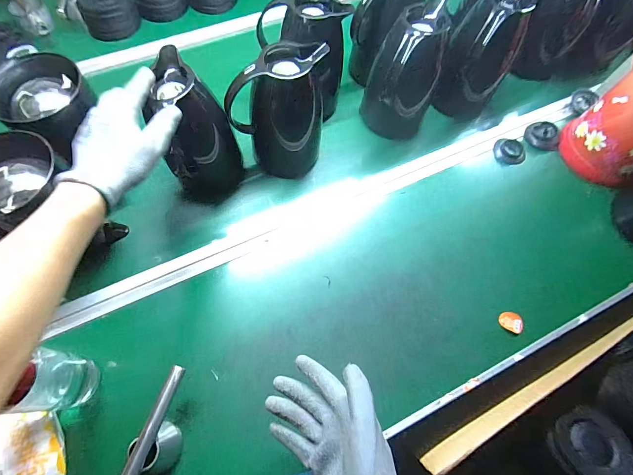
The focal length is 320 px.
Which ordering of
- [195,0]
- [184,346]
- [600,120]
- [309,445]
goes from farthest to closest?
[195,0] > [600,120] > [184,346] > [309,445]

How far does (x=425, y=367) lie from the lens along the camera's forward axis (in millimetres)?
499

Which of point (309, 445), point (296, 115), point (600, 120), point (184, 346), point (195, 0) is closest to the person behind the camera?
point (309, 445)

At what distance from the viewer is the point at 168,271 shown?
514mm

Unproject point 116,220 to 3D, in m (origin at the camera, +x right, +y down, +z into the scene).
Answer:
(-0.344, -0.030, 0.534)

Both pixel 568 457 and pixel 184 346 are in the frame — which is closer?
pixel 184 346

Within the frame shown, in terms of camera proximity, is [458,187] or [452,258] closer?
[452,258]

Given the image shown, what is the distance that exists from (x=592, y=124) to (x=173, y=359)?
0.817 meters

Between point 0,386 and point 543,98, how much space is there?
3.482 feet

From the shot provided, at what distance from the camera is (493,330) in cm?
53.9

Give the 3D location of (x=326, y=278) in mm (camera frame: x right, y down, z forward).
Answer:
(15, 67, 535)

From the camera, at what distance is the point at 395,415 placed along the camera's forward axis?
0.457 metres

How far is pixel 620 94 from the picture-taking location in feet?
1.883

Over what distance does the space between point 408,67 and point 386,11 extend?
127 mm

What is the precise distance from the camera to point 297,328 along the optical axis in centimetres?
49.8

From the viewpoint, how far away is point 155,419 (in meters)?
0.376

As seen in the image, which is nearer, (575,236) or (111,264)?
(111,264)

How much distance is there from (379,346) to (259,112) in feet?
1.370

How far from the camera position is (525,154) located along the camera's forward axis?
668 millimetres

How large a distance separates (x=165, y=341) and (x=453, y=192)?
22.15 inches

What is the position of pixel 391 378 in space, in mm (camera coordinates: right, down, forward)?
(109, 209, 485)

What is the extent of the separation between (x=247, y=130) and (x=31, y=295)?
41.0 centimetres

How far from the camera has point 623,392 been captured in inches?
22.21
